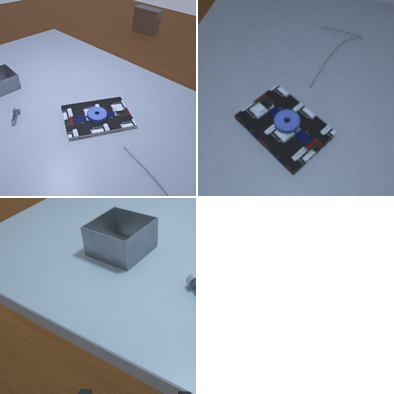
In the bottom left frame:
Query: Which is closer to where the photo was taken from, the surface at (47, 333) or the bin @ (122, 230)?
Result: In the depth comparison of the surface at (47, 333) and the bin @ (122, 230), the closer one is the bin @ (122, 230).
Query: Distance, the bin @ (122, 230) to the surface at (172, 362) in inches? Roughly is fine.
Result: Measured in 3D, the distance from the bin @ (122, 230) to the surface at (172, 362) is 12 inches.
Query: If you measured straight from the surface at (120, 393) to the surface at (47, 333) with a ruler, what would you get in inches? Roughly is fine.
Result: In the real scene, the surface at (120, 393) and the surface at (47, 333) are separated by 22 inches, point to point.
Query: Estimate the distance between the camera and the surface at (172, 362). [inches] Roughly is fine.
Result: The camera depth at the surface at (172, 362) is 12 inches.
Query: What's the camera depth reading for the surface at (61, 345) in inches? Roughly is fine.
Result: From the viewpoint of this photo, the surface at (61, 345) is 59 inches away.
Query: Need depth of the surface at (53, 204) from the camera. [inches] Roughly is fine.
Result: The camera is separated from the surface at (53, 204) by 28 inches.
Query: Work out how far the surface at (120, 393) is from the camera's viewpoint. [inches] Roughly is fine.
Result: The range from the camera to the surface at (120, 393) is 49 inches.
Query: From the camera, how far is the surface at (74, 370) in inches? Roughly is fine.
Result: The depth of the surface at (74, 370) is 54 inches.
